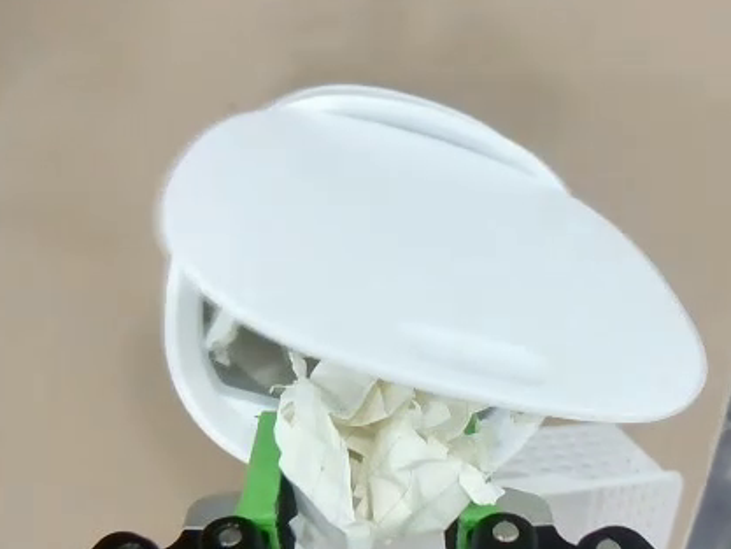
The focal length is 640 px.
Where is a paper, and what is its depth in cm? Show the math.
Position in the image: (381, 456)
Opposite edges: (276, 439), (498, 498)
Span in pixels = sqrt((498 - 276)^2 + (498 - 439)^2) = 230 px
Physical span: about 4.6 cm
Distance = focal length * physical span / span in pixels = 640 * 4.6 / 230 = 12.8 cm
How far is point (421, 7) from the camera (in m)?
0.289
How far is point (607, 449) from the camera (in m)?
0.344
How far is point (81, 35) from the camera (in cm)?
27.0
